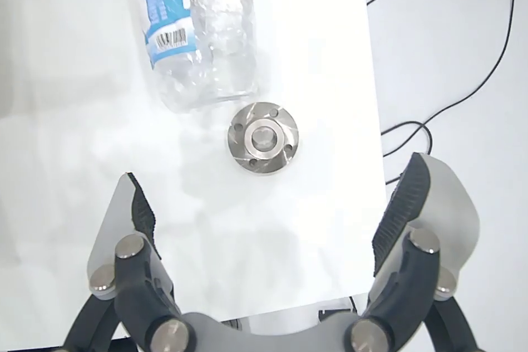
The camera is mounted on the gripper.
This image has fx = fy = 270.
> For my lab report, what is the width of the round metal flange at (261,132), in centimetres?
6 cm
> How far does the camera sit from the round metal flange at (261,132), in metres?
0.21 m
